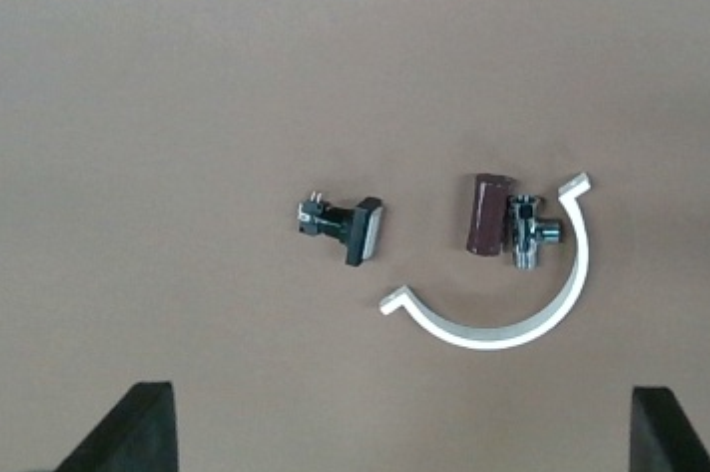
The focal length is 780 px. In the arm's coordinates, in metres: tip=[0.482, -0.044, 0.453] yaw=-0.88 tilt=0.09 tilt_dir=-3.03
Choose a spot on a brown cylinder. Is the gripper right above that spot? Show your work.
Brown cylinder: at (487, 234)
Spot straight below the gripper: (467, 121)
Gap right in the picture: about 0.015 m
Gap up in the picture: about -0.087 m
Picture right, in the arm's axes = (cos(yaw), sin(yaw)) = (cos(-0.88), sin(-0.88)) = (0.637, -0.771)
Picture up, in the arm's axes = (-sin(yaw), cos(yaw)) = (0.771, 0.637)
Move = gap right * picture right + gap up * picture up = 0.015 * (0.637, -0.771) + (-0.087) * (0.771, 0.637) = (-0.058, -0.067) m
New position = tip + move = (0.482, -0.044) + (-0.058, -0.067) = (0.424, -0.111) m
Distance to move = sqrt((-0.058)^2 + (-0.067)^2) = 0.089 m
Lined up (within 0.02 m)? 0.089 >= 0.02, so no
